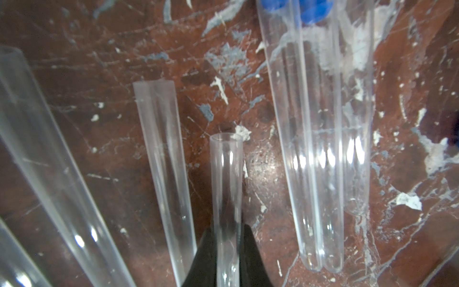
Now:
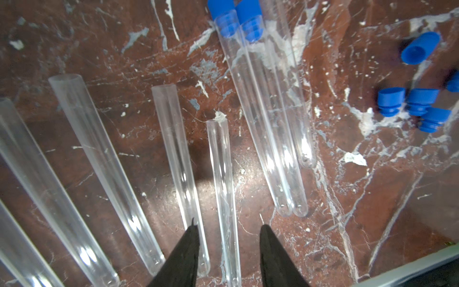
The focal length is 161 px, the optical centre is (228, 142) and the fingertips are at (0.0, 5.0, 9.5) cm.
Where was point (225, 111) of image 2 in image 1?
[250, 126]
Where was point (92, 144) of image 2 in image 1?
[45, 159]
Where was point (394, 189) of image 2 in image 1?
[446, 239]
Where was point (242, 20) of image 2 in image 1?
out of view
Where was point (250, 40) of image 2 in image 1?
[307, 20]
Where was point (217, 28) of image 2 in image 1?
out of view
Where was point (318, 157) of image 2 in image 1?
[365, 196]
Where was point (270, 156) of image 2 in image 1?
[305, 193]
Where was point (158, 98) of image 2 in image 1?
[143, 99]
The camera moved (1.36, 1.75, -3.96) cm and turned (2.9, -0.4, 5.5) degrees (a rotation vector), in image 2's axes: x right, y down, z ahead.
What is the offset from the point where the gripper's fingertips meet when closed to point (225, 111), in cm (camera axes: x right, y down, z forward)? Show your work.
Same point in image 1: (250, 126)
Lens distortion: small
Corrected for the turn = (250, 126) rotated by (-2.9, 0.4, -5.5) degrees = (250, 132)
Shift in x = 250 - 225 = 25 px
Pixels from centre = 250 - 228 = 22 px
Depth = (focal length * move right - pixels from centre * move ahead) / shift = (161 * 1.36 - 22 * (-3.96)) / 25 = (218.96 - (-87.12)) / 25 = 306.08 / 25 = 12.2 cm
Right of the camera: about -0.2 cm
Down from the camera: about -2.2 cm
From the fingertips = (right, down, depth) - fingertips = (-0.2, -2.2, 12.2) - (0.0, 5.0, 9.5) = (-0.2, -7.2, 2.7) cm
Is that point where the fingertips would close? no
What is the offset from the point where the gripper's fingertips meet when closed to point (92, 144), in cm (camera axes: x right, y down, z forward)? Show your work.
Same point in image 1: (45, 159)
Lens distortion: small
Corrected for the turn = (45, 159) rotated by (-2.9, 0.4, -5.5) degrees = (49, 185)
Shift in x = 49 - 92 = -43 px
Pixels from centre = 49 - 228 = -179 px
Depth = (focal length * move right - pixels from centre * move ahead) / shift = (161 * 1.36 - (-179) * (-3.96)) / (-43) = (218.96 - 708.84) / (-43) = -489.88 / (-43) = 11.4 cm
Right of the camera = (x - centre x) * depth / focal length = (92 - 228) * 11.4 / 161 = -9.6 cm
Down from the camera = (y - centre y) * depth / focal length = (144 - 142) * 11.4 / 161 = 0.1 cm
From the fingertips = (right, down, depth) - fingertips = (-9.6, 0.1, 11.4) - (0.0, 5.0, 9.5) = (-9.6, -4.9, 1.9) cm
Is that point where the fingertips would close? no
